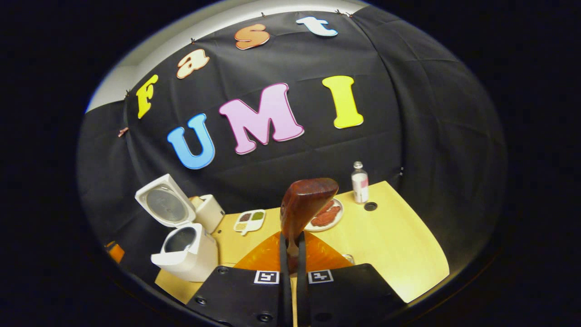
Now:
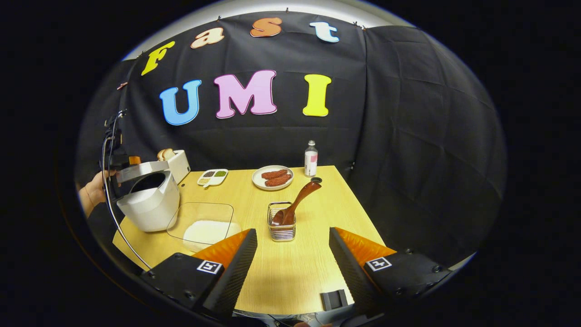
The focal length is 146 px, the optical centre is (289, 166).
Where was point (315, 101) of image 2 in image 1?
[345, 108]
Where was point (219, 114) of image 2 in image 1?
[238, 150]
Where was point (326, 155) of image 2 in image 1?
[372, 169]
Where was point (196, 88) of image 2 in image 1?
[203, 124]
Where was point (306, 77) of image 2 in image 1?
[324, 82]
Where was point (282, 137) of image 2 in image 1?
[319, 161]
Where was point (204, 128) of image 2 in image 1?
[227, 167]
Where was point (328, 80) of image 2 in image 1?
[350, 79]
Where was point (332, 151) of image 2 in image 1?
[378, 163]
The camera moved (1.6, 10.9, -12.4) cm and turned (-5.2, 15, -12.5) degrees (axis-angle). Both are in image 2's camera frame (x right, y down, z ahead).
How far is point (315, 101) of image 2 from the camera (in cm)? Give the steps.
In image 1: (345, 108)
Lens distortion: too large to triangulate
Estimated depth ≈ 77.0 cm
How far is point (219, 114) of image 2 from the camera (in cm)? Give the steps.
In image 1: (238, 150)
Lens distortion: too large to triangulate
Estimated depth ≈ 73.7 cm
